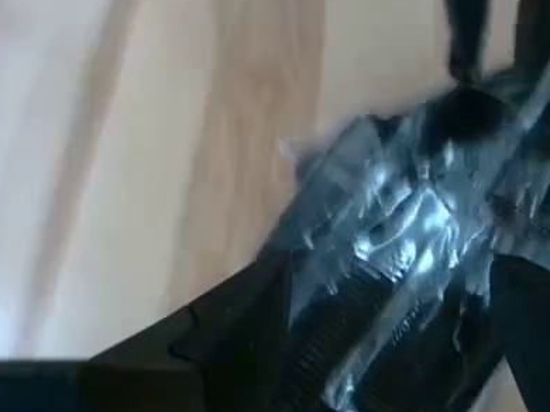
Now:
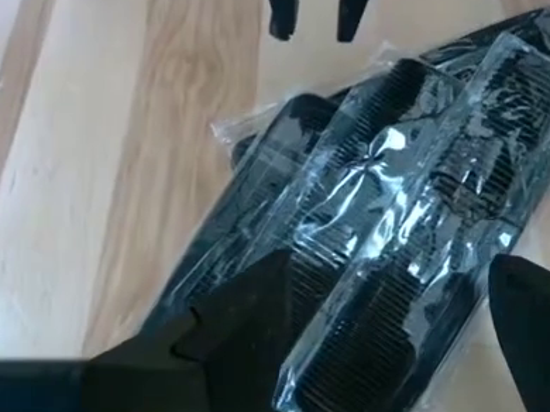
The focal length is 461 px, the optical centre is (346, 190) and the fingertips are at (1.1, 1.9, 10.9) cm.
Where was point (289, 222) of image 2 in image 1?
[351, 236]
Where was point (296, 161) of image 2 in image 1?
[358, 178]
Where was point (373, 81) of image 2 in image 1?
[429, 105]
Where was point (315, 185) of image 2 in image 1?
[375, 202]
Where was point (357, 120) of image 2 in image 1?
[414, 142]
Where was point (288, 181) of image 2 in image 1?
[350, 197]
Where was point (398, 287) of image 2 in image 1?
[453, 301]
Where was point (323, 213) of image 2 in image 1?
[383, 229]
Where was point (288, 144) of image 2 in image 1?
[350, 162]
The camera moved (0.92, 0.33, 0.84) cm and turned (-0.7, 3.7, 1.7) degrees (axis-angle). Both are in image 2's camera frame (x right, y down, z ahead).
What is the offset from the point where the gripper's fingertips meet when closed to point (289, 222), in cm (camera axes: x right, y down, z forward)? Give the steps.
Same point in image 1: (351, 236)
Lens distortion: small
With the camera's turn undone = (351, 236) rotated by (0.7, -3.7, -1.7) degrees = (323, 231)
Disparity in x = 323 - 289 = 34 px
Pixels from centre = 323 - 346 = -23 px
Depth = (focal length * move right - pixels from centre * move ahead) / disparity = (461 * 0.92 - (-23) * 0.84) / 34 = (424.12 - (-19.32)) / 34 = 443.44 / 34 = 13.0 cm
Right of the camera = (x - centre x) * depth / focal length = (289 - 346) * 13.0 / 461 = -1.6 cm
Down from the camera = (y - centre y) * depth / focal length = (222 - 190) * 13.0 / 461 = 0.9 cm
Offset = (right, down, depth) - fingertips = (-1.6, 0.9, 13.0) - (1.1, 1.9, 10.9) = (-2.7, -1.0, 2.1) cm
Is that point where the fingertips would close? no
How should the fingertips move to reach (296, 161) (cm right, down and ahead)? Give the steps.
Same point in image 1: (358, 178)
Lens distortion: small
With the camera's turn undone = (358, 178) rotated by (0.7, -3.7, -1.7) degrees = (328, 172)
Disparity in x = 328 - 296 = 32 px
Pixels from centre = 328 - 346 = -18 px
Depth = (focal length * move right - pixels from centre * move ahead) / disparity = (461 * 0.92 - (-18) * 0.84) / 32 = (424.12 - (-15.12)) / 32 = 439.24 / 32 = 13.7 cm
Right of the camera = (x - centre x) * depth / focal length = (296 - 346) * 13.7 / 461 = -1.5 cm
Down from the camera = (y - centre y) * depth / focal length = (161 - 190) * 13.7 / 461 = -0.9 cm
Offset = (right, down, depth) - fingertips = (-1.5, -0.9, 13.7) - (1.1, 1.9, 10.9) = (-2.6, -2.8, 2.8) cm
Is that point where the fingertips would close? no
